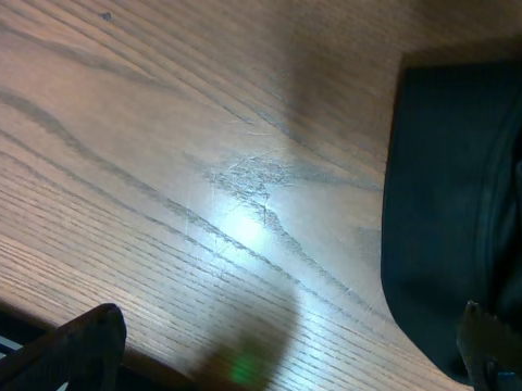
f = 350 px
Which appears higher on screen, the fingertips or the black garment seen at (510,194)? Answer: The black garment seen at (510,194) is higher in the image.
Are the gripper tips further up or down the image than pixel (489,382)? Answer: The gripper tips are further up in the image.
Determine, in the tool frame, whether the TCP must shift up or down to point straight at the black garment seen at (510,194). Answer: Shift down.
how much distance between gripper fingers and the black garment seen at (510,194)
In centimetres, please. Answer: The gap is 18.8 centimeters.
